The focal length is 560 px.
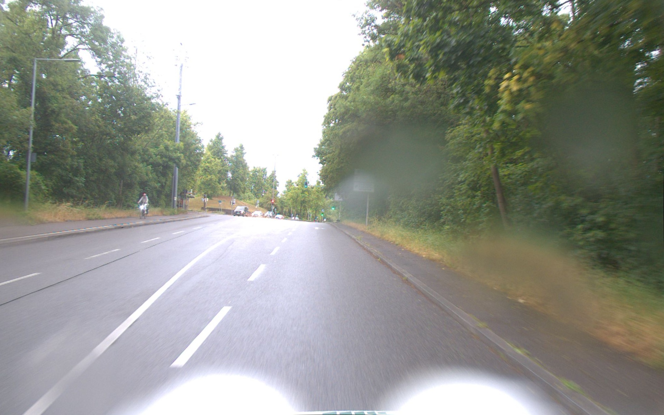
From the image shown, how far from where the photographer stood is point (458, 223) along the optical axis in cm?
2020

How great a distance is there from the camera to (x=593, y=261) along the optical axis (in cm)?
1003

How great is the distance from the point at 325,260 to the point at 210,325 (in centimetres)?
846

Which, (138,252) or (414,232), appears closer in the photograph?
(138,252)

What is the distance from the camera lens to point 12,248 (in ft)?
55.0

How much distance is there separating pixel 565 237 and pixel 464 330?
5043 millimetres

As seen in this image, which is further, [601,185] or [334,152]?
[334,152]

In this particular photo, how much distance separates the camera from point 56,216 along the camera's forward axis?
94.1 feet

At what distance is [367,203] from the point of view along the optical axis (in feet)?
175

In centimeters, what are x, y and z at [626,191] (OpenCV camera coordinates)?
(449, -19, 868)

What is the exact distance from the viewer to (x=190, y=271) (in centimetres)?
1214

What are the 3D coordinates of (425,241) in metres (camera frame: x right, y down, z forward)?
(2.77, 1.14, 17.55)

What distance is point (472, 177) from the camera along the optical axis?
57.5 ft

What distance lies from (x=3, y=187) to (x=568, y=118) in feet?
88.8

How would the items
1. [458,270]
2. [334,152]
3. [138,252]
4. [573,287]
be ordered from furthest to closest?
[334,152] → [138,252] → [458,270] → [573,287]

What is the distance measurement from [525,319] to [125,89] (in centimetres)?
3689

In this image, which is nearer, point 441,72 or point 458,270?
point 441,72

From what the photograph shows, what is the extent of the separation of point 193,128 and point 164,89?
27.3 meters

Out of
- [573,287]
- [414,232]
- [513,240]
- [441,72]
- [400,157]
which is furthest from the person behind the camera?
[400,157]

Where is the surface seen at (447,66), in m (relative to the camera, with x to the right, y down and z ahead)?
(2.01, -2.39, 10.17)

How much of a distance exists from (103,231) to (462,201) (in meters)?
16.0

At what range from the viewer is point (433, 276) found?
1151cm

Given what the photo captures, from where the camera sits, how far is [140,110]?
40.2 meters
